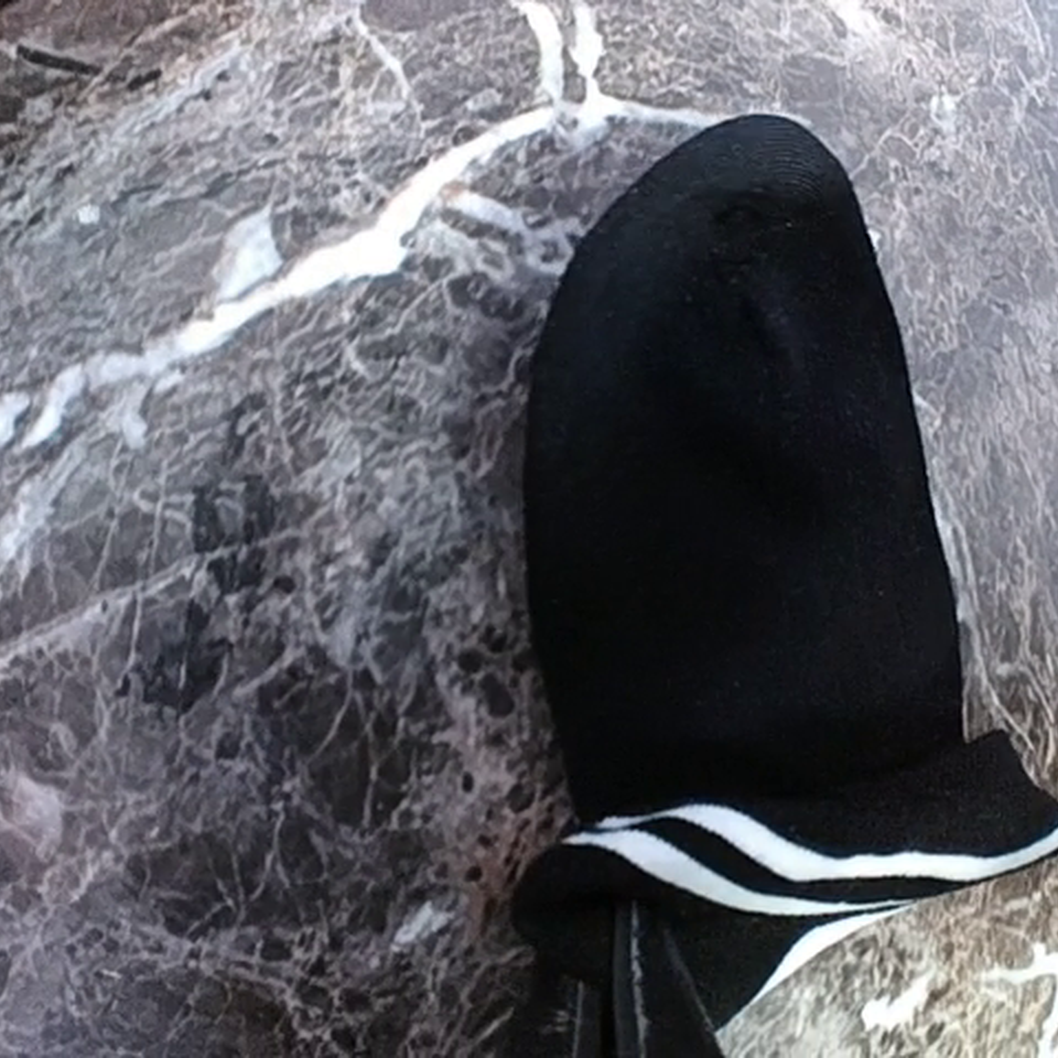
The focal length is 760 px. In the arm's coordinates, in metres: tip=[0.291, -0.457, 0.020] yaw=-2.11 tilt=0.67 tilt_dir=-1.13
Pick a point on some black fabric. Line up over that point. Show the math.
Black fabric: at (743, 607)
Spot straight below the gripper: (593, 920)
Gap right in the picture: about 0.024 m
Gap up in the picture: about 0.045 m
Picture right, in the arm's axes = (cos(yaw), sin(yaw)) = (cos(-2.11), sin(-2.11)) = (-0.513, -0.858)
Picture up, in the arm's axes = (-sin(yaw), cos(yaw)) = (0.858, -0.513)
Move = gap right * picture right + gap up * picture up = 0.024 * (-0.513, -0.858) + 0.045 * (0.858, -0.513) = (0.026, -0.044) m
New position = tip + move = (0.291, -0.457) + (0.026, -0.044) = (0.317, -0.501) m
Distance to move = sqrt(0.026^2 + (-0.044)^2) = 0.051 m
Already lined up (within 0.02 m)? 0.051 >= 0.02, so no
